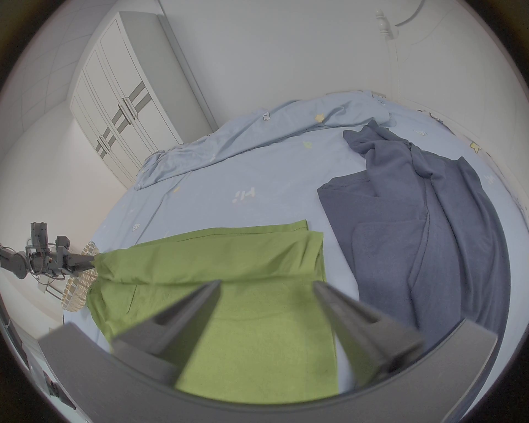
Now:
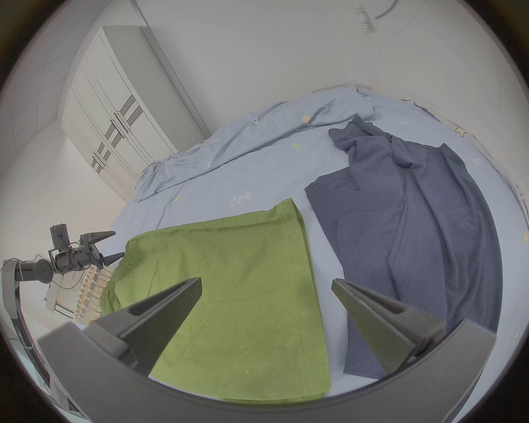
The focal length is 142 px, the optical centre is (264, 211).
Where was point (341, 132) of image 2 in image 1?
[357, 135]
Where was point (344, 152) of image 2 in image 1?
[360, 155]
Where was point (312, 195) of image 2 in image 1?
[325, 198]
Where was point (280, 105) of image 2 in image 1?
[293, 103]
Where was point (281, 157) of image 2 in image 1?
[291, 154]
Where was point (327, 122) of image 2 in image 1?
[341, 124]
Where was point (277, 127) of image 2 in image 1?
[289, 124]
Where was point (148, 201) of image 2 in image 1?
[147, 190]
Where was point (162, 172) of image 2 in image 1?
[164, 162]
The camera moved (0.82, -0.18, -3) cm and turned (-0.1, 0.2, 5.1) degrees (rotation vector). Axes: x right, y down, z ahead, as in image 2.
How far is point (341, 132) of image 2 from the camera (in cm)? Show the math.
Match in image 1: (357, 135)
Lens distortion: too large to triangulate
Depth by eye ≈ 31.4 cm
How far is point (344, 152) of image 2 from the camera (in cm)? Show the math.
Match in image 1: (360, 155)
Lens distortion: too large to triangulate
Depth by eye ≈ 29.0 cm
